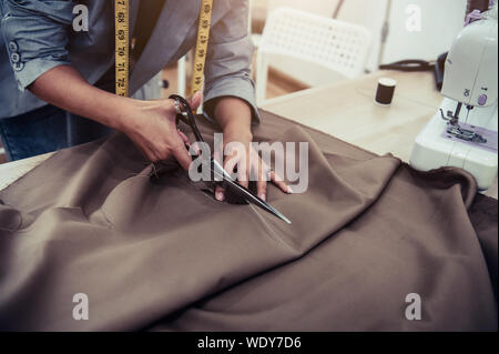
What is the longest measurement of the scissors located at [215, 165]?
Somewhere around 22.6 cm.
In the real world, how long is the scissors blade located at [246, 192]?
Roughly 12.0 cm at its longest.
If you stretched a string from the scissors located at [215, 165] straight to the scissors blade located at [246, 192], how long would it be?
Roughly 5.6 cm in a straight line.
